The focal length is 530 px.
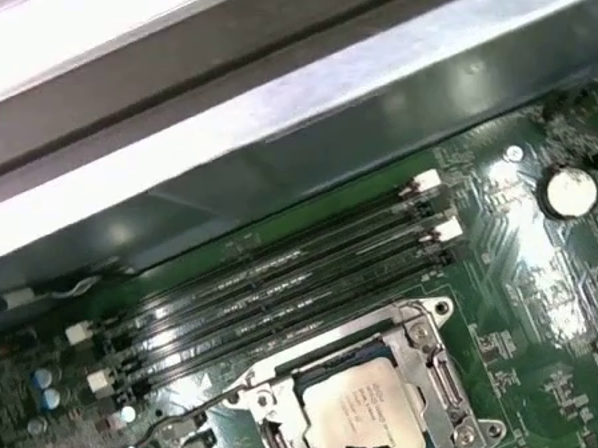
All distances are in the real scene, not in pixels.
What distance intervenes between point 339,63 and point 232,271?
15.8cm

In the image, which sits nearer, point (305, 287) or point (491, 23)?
point (491, 23)

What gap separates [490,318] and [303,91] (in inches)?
6.67

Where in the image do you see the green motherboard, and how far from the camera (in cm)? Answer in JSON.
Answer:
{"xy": [554, 338], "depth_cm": 20.8}

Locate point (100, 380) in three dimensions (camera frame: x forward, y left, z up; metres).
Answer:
(0.205, 0.076, -0.060)

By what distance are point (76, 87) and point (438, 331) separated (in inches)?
6.83

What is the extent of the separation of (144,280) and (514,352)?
0.513 feet

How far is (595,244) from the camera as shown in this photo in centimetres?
20.9

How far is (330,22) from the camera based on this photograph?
0.231 feet

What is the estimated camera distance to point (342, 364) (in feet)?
0.685

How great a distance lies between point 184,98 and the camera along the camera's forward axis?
2.85 inches

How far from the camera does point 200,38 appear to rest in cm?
7.1

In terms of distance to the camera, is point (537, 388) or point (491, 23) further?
point (537, 388)

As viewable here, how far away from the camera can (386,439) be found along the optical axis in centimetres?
20.3

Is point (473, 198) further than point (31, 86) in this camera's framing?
Yes

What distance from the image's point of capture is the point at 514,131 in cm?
21.4

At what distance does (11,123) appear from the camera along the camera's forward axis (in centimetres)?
7.3

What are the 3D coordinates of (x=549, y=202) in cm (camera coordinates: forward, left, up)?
(20.6, -10.1, 0.9)
